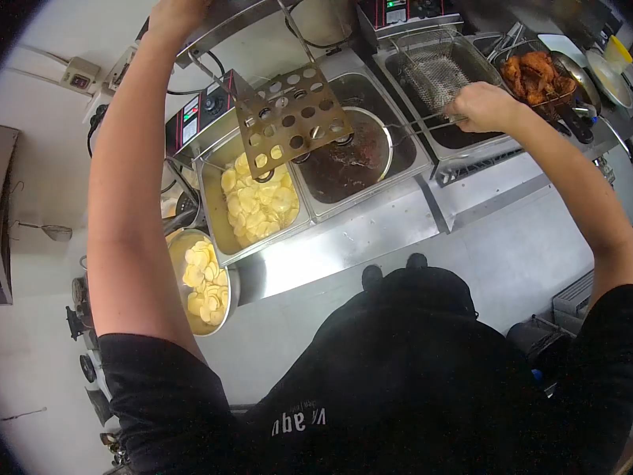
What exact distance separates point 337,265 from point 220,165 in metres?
0.470

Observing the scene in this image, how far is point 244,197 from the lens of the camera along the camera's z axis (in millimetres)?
661

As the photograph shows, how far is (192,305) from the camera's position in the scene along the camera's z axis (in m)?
0.743

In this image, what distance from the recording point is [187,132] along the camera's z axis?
0.535 meters

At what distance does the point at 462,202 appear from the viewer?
57.0 centimetres

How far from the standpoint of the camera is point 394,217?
1.935ft

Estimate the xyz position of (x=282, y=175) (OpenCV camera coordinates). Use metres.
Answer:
(-0.091, -0.165, 0.629)

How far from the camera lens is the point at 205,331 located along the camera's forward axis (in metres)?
0.747

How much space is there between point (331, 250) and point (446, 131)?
46.3cm

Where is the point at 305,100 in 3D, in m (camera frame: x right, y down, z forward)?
(-0.020, -0.232, 0.365)

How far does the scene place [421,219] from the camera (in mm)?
571

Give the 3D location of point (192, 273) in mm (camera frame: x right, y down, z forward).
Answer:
(-439, 123, 769)

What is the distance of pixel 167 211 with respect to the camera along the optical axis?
813 mm

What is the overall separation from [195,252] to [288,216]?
15.20 inches

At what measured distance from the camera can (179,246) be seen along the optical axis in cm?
77.0

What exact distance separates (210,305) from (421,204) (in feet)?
2.317

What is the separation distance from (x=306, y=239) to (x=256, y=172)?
314 millimetres

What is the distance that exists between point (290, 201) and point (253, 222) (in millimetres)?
120
